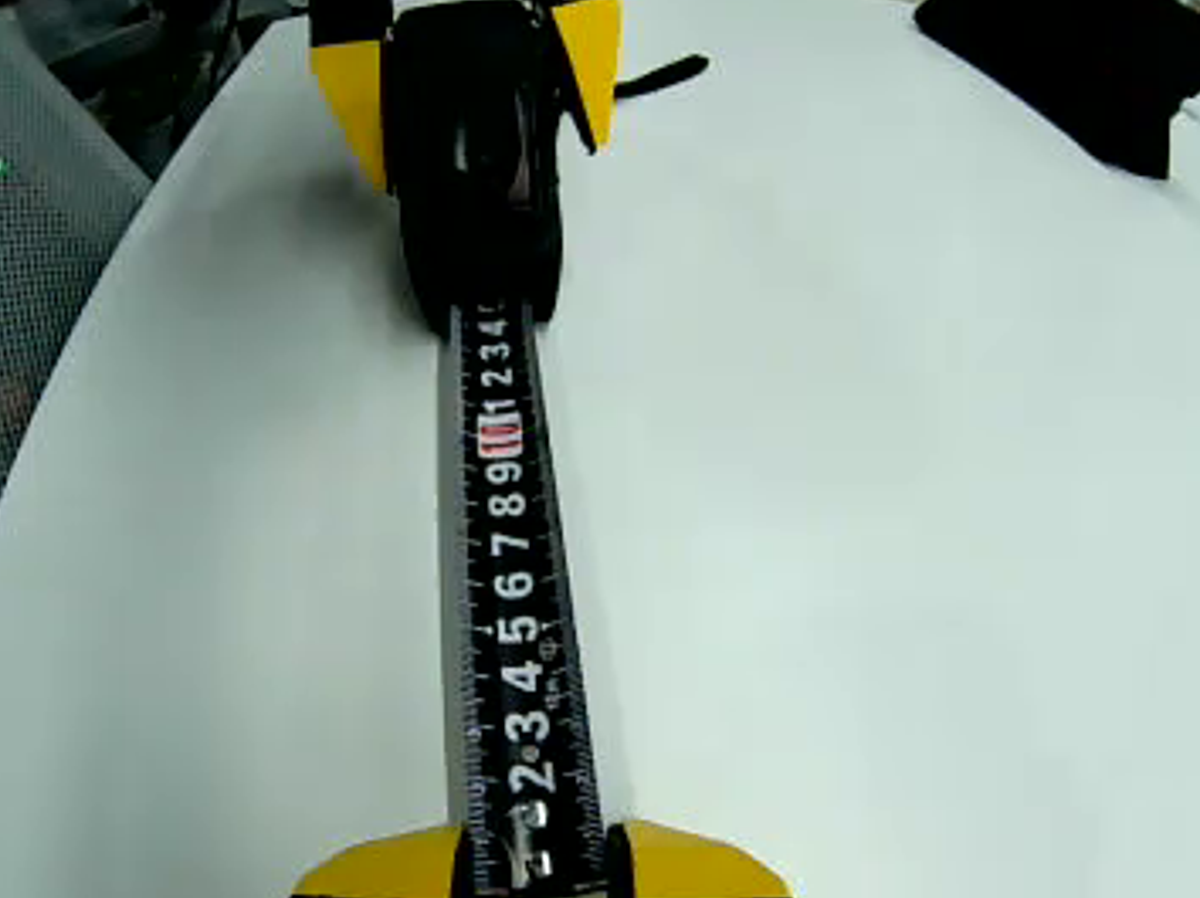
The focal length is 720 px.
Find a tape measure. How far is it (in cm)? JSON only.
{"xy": [523, 699], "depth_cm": 13.1}
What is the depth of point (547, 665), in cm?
13.5
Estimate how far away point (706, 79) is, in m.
0.301
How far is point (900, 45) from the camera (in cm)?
34.8
